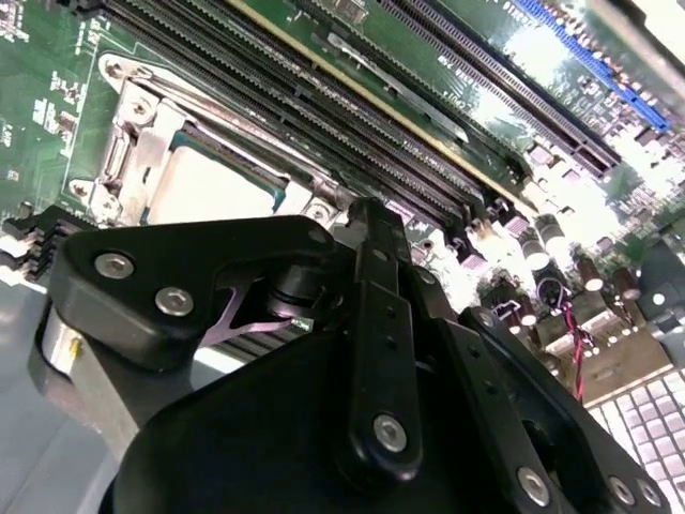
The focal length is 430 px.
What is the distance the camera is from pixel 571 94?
12.9cm

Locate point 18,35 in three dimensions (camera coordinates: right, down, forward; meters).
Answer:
(-0.103, -0.069, 0.134)

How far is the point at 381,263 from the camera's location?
118 mm

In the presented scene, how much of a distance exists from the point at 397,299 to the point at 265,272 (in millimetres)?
33

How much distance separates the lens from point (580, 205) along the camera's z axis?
153 millimetres

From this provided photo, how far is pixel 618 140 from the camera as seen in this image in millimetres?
137

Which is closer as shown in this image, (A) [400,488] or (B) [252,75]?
(A) [400,488]

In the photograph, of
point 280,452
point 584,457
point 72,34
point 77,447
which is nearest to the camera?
point 280,452

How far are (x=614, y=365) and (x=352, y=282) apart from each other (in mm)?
128

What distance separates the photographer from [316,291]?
0.373 ft

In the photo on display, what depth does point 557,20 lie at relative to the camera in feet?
0.370

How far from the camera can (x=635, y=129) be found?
0.437ft

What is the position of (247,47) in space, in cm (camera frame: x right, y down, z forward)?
(-2.8, -6.2, 12.6)

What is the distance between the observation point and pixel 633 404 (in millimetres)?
156

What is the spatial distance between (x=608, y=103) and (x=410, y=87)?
0.061 meters

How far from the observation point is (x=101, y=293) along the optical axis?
0.069 metres

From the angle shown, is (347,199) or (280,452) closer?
(280,452)

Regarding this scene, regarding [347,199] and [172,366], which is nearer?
[172,366]

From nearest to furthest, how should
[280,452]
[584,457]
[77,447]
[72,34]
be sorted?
[280,452]
[584,457]
[72,34]
[77,447]

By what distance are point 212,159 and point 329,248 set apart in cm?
6.2

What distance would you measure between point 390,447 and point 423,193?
109mm

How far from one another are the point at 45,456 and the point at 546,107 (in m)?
0.217

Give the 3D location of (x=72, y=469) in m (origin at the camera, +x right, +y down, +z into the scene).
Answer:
(-0.106, 0.085, 0.165)
